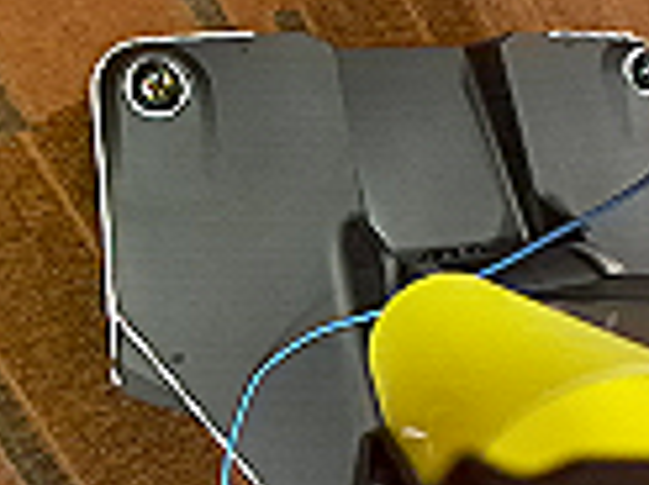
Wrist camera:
From the lens, point (x=445, y=245) is about 19.0 inches away.
Of point (x=530, y=440) and point (x=319, y=408), the one nearer the lens is point (x=530, y=440).
The direct distance between point (x=350, y=113) and point (x=530, y=440) works out to 16.3 inches.
